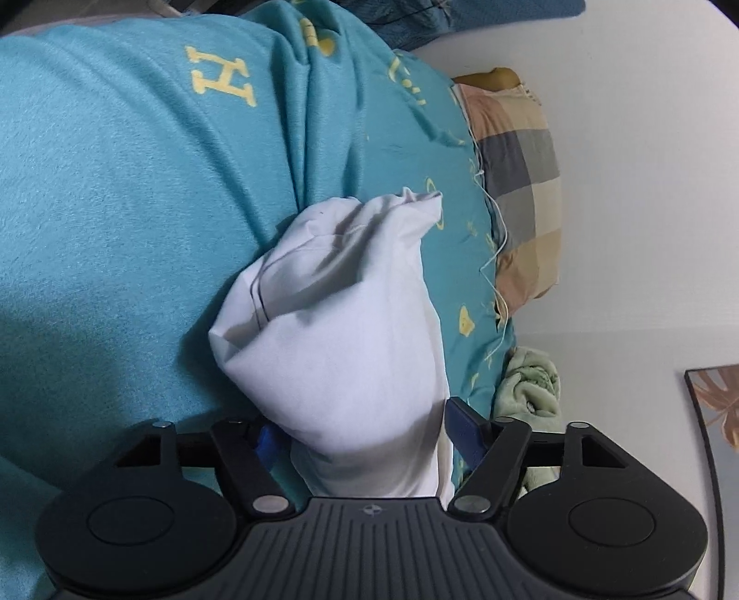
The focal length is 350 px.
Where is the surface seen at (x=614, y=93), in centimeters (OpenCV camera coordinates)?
(83.4, -78.6, 75.8)

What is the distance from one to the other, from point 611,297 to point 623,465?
1471mm

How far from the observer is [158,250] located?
0.12m

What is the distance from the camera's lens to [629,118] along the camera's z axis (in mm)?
786

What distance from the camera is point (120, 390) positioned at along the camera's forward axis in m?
0.10

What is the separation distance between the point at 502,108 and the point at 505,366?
75.5 cm

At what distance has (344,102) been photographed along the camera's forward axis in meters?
0.20

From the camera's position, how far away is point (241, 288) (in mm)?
134

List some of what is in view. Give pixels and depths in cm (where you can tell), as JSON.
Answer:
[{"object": "white garment", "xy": [337, 333]}, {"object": "teal bed cover", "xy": [116, 208], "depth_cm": 9.9}, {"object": "checked pillow", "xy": [522, 185], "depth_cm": 86.7}, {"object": "crumpled pale green cloth", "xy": [531, 383], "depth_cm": 86.6}]

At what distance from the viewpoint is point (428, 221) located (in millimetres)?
190

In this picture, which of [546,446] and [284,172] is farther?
[284,172]

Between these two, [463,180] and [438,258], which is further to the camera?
[463,180]

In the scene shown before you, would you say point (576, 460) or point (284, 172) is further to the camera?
point (284, 172)

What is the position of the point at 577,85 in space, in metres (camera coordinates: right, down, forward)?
(0.697, -0.805, 0.807)

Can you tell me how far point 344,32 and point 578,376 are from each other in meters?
1.35

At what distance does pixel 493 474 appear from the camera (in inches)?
2.78

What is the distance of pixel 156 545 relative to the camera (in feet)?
0.14

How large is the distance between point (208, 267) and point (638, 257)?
4.820 feet
